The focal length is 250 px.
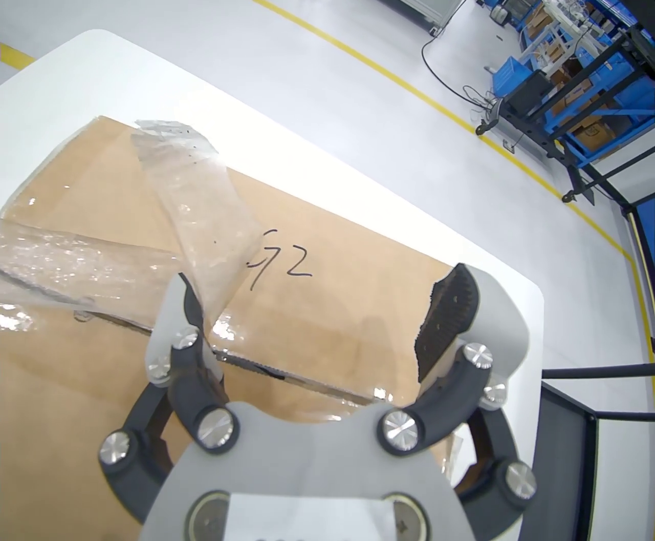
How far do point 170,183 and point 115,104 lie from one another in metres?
0.325

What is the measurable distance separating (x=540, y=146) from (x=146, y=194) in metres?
2.959

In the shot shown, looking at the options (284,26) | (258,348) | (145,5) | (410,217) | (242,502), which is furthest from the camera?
(284,26)

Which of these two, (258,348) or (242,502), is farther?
(258,348)

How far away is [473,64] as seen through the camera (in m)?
2.443

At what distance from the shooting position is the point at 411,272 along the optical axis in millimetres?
193

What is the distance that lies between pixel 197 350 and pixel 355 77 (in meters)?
2.087

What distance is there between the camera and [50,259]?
118mm

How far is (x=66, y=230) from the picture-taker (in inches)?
5.14

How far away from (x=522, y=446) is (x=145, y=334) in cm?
53.7

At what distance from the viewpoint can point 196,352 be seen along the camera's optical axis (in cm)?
8.1

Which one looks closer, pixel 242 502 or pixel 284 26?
pixel 242 502

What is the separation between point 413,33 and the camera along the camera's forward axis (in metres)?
2.264

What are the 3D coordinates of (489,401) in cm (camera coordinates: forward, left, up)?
(6.9, -5.0, -4.2)

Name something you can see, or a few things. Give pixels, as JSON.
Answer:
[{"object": "peeled clear tape strip", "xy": [199, 205]}]

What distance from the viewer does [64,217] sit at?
5.21 inches

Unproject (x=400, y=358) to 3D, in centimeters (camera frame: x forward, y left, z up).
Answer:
(16.6, -5.5, -6.8)

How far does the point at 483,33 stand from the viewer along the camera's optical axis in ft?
9.770
